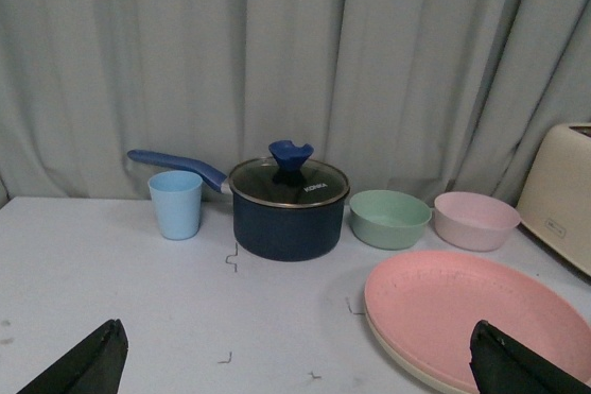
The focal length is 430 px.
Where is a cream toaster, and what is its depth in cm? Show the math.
Position in the image: (554, 204)
Edge pixels: (553, 127), (553, 249)
Size in pixels = 249 - 127 = 122 px
Actual size: about 17.7 cm
Depth = focal length * actual size / size in pixels = 430 * 17.7 / 122 = 62.4 cm
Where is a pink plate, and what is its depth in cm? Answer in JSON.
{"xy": [427, 297], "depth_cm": 50.8}
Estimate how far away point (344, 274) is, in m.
0.559
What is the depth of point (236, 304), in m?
0.506
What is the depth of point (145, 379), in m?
0.408
